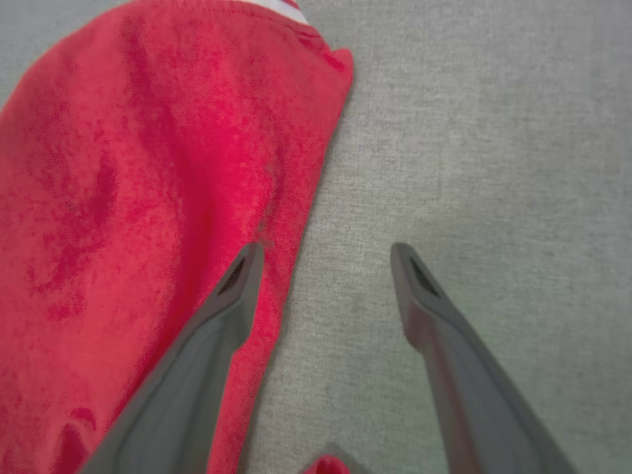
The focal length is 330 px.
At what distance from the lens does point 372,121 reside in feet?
0.505

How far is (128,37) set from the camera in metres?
0.126

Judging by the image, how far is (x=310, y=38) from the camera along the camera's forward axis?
0.487 feet

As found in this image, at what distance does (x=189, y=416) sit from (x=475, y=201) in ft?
0.431

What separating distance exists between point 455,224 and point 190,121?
125 mm

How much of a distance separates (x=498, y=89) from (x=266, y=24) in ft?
0.355

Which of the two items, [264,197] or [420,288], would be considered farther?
[264,197]

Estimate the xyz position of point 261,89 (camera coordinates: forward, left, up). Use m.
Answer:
(0.136, 0.023, 0.063)

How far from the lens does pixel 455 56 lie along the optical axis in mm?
153

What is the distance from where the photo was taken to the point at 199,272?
154mm

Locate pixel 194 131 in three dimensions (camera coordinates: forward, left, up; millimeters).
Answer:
(144, 54, 47)

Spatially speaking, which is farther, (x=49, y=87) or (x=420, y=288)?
(x=49, y=87)

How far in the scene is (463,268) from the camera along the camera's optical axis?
135mm

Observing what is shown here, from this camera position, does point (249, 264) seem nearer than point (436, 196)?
Yes

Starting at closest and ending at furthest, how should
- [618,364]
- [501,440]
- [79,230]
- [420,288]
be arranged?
[501,440], [420,288], [618,364], [79,230]

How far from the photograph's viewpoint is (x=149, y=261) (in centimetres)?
15.0

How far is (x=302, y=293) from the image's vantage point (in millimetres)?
147

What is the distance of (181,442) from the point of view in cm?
5.7

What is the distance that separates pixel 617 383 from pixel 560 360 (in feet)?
0.075

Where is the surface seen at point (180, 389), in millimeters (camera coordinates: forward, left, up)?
(63, 27, -30)

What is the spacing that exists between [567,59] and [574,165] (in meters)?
0.053

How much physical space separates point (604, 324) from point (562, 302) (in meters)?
0.018

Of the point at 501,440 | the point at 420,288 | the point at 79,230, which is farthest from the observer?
the point at 79,230
